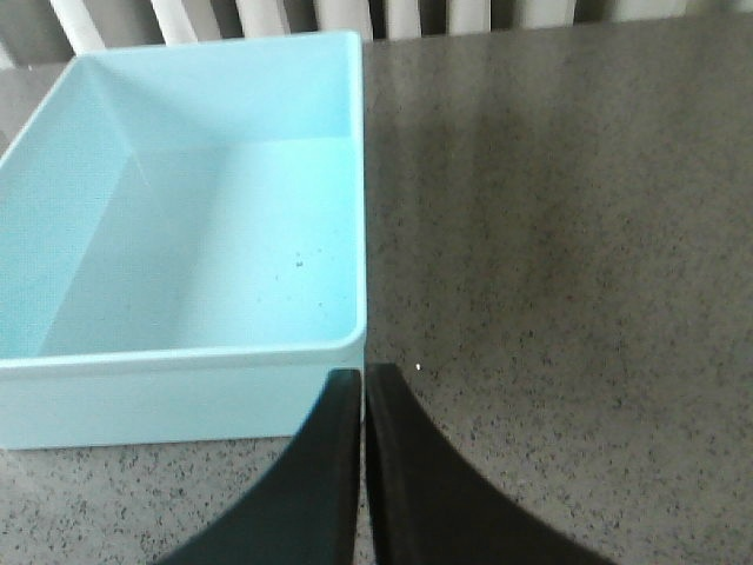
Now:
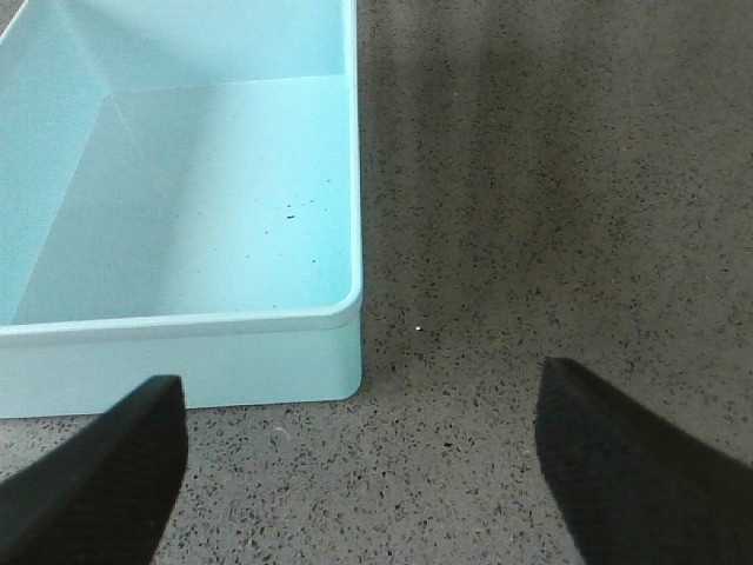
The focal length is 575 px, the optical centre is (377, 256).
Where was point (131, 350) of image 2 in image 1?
[154, 376]
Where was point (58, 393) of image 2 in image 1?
[80, 422]
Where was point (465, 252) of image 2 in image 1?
[462, 297]
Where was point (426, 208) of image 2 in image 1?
[426, 257]
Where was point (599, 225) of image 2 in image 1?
[587, 273]
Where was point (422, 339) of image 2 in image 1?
[422, 377]
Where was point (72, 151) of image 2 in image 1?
[98, 203]
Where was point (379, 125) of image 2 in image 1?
[382, 182]
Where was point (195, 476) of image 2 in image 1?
[206, 503]
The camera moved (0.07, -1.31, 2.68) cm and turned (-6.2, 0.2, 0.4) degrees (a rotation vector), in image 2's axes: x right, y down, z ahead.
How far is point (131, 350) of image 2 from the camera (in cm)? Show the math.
In image 1: (154, 376)
Lens distortion: small
Corrected for the turn = (154, 376) rotated by (6.2, -0.2, -0.4) degrees = (156, 314)
Shift in y = 314 - 350 = -36 px
Pixels from centre = 314 - 256 = 58 px
Depth = (focal length * move down - pixels from centre * move ahead) / shift = (575 * (-1.31) - 58 * 2.68) / (-36) = (-753.25 - 155.44) / (-36) = -908.69 / (-36) = 25.2 cm
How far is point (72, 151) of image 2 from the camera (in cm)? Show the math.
In image 1: (98, 203)
Lens distortion: small
Corrected for the turn = (98, 203) rotated by (6.2, -0.2, -0.4) degrees = (90, 141)
Shift in x = 90 - 72 = 18 px
Pixels from centre = 90 - 377 = -287 px
Depth = (focal length * move right - pixels from centre * move ahead) / shift = (575 * 0.07 - (-287) * 2.68) / 18 = (40.25 - (-769.16)) / 18 = 809.41 / 18 = 45.0 cm
